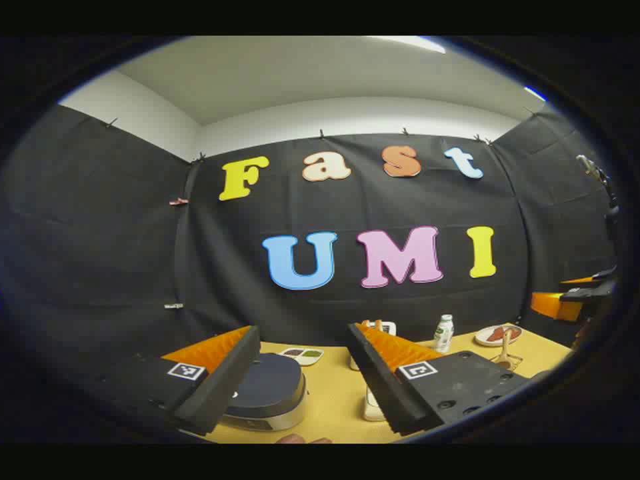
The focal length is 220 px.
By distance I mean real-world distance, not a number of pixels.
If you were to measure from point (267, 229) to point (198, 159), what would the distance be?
0.784 m

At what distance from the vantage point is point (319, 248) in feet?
3.041

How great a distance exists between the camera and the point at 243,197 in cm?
104.3

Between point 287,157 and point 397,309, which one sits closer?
point 397,309

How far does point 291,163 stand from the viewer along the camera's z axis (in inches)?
39.72

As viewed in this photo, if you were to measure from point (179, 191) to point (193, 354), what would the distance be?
129.0 cm

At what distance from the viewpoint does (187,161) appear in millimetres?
1130

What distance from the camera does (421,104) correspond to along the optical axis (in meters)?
0.990

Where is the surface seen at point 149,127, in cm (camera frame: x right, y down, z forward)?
(-116.8, -92.6, 91.9)

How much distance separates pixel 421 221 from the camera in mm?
851

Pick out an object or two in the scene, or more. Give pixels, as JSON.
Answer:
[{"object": "wooden spoon", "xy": [505, 347]}, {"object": "rice cooker", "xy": [267, 390]}]

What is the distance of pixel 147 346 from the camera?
2.168 feet

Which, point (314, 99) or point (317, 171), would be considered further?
point (314, 99)

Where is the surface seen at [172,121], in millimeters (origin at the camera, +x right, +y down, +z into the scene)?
(-1130, -1080, 1118)

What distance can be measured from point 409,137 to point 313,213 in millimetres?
678

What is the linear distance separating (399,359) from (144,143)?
1.377 m

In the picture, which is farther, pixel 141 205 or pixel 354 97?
pixel 354 97

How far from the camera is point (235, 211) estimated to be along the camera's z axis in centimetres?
104.0
